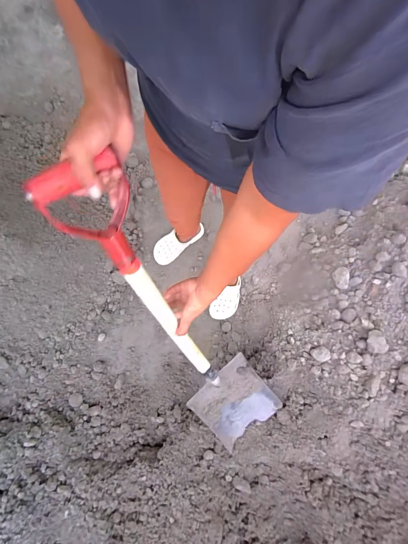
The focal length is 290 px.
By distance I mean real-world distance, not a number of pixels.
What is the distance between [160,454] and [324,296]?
84.7 cm

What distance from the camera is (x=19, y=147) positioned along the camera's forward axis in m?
1.308

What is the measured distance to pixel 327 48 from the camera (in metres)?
0.157

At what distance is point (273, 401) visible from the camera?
1.024 m

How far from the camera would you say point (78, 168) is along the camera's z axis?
0.323m

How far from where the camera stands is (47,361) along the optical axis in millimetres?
1153

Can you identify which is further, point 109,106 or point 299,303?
point 299,303

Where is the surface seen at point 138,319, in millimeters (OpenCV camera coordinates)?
(-281, 203, 1221)

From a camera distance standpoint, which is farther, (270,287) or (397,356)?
(270,287)

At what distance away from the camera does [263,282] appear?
4.109 feet

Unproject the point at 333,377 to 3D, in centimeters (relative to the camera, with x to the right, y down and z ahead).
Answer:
(43.7, 36.0, 100.9)

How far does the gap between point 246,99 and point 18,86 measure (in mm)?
1956

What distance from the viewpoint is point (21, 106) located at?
1526 mm

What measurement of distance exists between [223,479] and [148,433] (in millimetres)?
313

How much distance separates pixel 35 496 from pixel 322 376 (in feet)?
3.338

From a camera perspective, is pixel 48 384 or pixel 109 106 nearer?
pixel 109 106

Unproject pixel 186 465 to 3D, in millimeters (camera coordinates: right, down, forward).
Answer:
(-61, 658, 982)

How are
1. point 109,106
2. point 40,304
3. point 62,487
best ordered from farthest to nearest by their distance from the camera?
point 40,304
point 62,487
point 109,106

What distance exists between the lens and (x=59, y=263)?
109.3 cm

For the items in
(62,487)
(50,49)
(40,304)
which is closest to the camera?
(62,487)

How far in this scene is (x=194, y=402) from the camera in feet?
2.950

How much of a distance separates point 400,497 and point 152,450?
813 mm

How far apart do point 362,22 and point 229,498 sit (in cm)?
121.2
